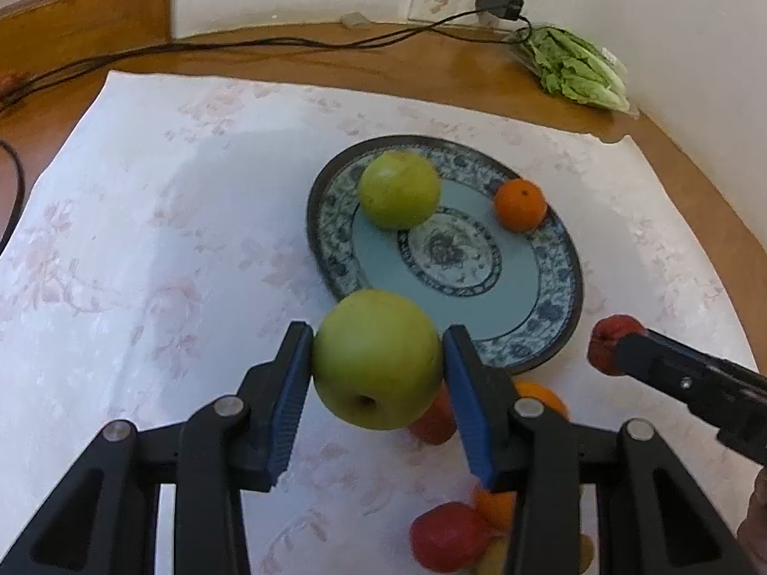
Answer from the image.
The blue-and-white patterned plate lies at roughly 221 millimetres from the camera.
The span of the green apple at (378,350) from edge to edge is 40 millimetres.
From the lens, the green apple at (378,350) is about 103 millimetres away.
